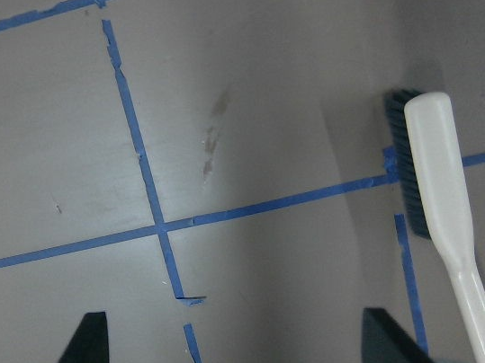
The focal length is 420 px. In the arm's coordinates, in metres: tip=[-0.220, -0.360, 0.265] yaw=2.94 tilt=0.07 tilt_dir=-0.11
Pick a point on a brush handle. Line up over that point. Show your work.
Brush handle: at (465, 280)
Spot straight below the gripper: (231, 196)
Offset right in the picture ≈ 0.208 m
Offset up in the picture ≈ -0.069 m
Picture right, in the arm's axes = (cos(yaw), sin(yaw)) = (cos(2.94), sin(2.94)) = (-0.980, 0.200)
Picture up, in the arm's axes = (-sin(yaw), cos(yaw)) = (-0.200, -0.980)
Move = offset right * picture right + offset up * picture up = 0.208 * (-0.980, 0.200) + (-0.069) * (-0.200, -0.980) = (-0.190, 0.109) m
Target = tip + move = (-0.220, -0.360) + (-0.190, 0.109) = (-0.410, -0.251) m
Distance to move = sqrt((-0.190)^2 + 0.109^2) = 0.219 m
Lined up before moving (within 0.02 m)? 0.219 >= 0.02, so no
